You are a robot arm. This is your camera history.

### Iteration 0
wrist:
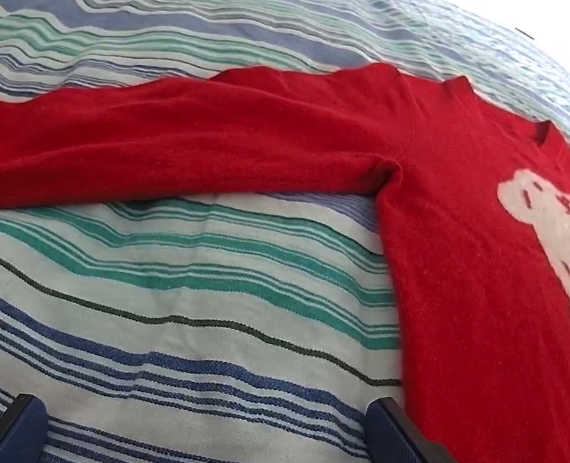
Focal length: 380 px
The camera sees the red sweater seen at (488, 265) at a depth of 0.17 metres.
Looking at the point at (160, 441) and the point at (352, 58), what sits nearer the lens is the point at (160, 441).
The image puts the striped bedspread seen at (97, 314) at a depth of 0.11 metres.
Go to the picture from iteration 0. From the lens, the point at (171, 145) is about 0.17 metres away.

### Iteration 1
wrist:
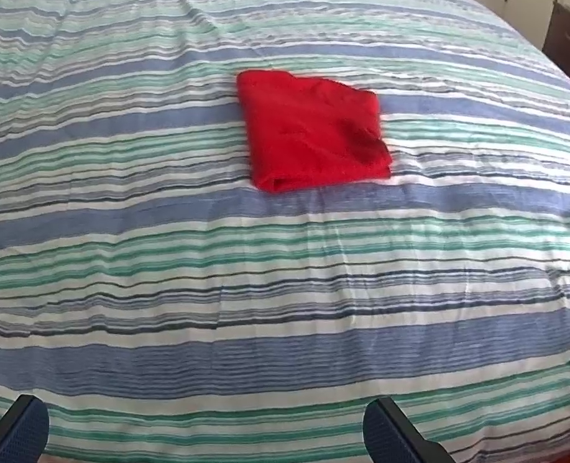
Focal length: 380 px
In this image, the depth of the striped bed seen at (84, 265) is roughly 0.37 metres.
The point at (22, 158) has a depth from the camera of 0.49 metres.
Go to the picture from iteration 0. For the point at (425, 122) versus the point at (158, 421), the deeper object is the point at (425, 122).
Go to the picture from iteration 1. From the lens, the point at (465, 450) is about 0.27 metres away.
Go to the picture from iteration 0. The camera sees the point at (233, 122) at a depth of 0.20 metres.
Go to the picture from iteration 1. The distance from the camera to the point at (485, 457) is 0.26 metres.
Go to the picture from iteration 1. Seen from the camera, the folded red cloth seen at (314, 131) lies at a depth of 0.50 metres.
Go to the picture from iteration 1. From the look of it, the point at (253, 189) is 0.45 metres from the camera.
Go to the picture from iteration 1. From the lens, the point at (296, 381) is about 0.30 metres away.
